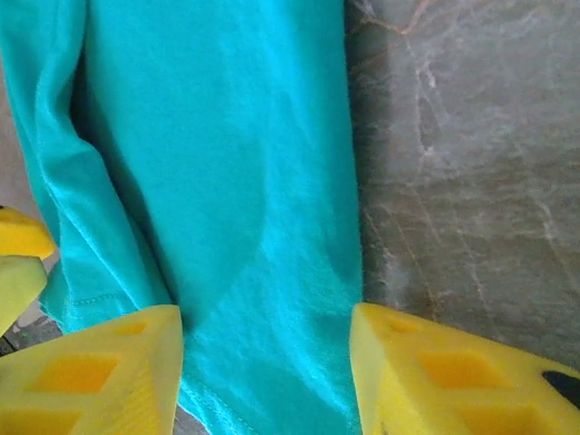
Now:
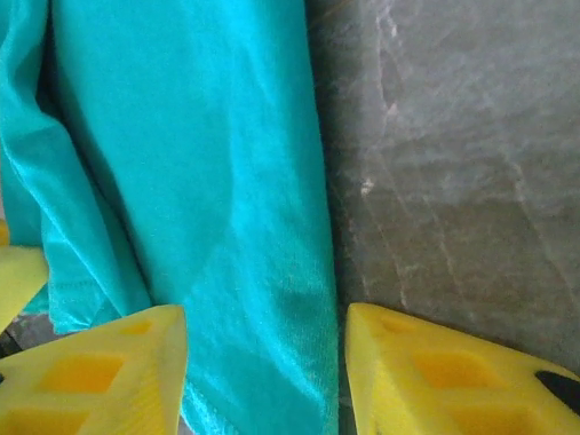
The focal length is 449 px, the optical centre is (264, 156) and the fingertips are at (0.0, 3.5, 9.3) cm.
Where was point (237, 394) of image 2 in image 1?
[263, 404]
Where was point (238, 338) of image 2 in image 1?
[264, 352]
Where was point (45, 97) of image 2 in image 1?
[72, 119]
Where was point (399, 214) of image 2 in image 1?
[433, 245]
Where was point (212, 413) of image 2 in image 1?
[236, 422]
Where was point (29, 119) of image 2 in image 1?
[66, 144]
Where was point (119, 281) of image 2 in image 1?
[150, 296]
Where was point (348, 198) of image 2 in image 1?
[383, 228]
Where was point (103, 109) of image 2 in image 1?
[136, 135]
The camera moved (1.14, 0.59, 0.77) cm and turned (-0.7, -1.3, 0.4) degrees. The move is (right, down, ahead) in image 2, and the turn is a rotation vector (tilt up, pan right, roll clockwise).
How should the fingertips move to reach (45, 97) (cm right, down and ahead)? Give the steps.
In image 1: (72, 119)
Lens distortion: small
Without the rotation = (72, 119) rotated by (0.7, 1.3, -0.4) degrees = (83, 115)
Shift in x = 83 - 45 = 38 px
Pixels from centre = 83 - 264 = -181 px
Depth = (focal length * move right - pixels from centre * move ahead) / shift = (449 * 1.14 - (-181) * 0.77) / 38 = (511.86 - (-139.37)) / 38 = 651.23 / 38 = 17.1 cm
Right of the camera = (x - centre x) * depth / focal length = (45 - 264) * 17.1 / 449 = -8.3 cm
Down from the camera = (y - centre y) * depth / focal length = (97 - 156) * 17.1 / 449 = -2.2 cm
Offset = (right, down, depth) - fingertips = (-8.3, -2.2, 17.1) - (0.0, 3.5, 9.3) = (-8.3, -5.7, 7.8) cm
Between the fingers? no
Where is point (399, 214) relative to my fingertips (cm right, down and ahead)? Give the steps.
In image 1: (433, 245)
Lens distortion: small
Without the rotation = (433, 245) rotated by (0.7, 1.3, -0.4) degrees = (445, 239)
Shift in x = 445 - 399 = 46 px
Pixels from centre = 445 - 264 = 181 px
Depth = (focal length * move right - pixels from centre * move ahead) / shift = (449 * 1.14 - 181 * 0.77) / 46 = (511.86 - 139.37) / 46 = 372.49 / 46 = 8.1 cm
Right of the camera = (x - centre x) * depth / focal length = (399 - 264) * 8.1 / 449 = 2.4 cm
Down from the camera = (y - centre y) * depth / focal length = (214 - 156) * 8.1 / 449 = 1.0 cm
Offset = (right, down, depth) - fingertips = (2.4, 1.0, 8.1) - (0.0, 3.5, 9.3) = (2.4, -2.5, -1.2) cm
Between the fingers? no
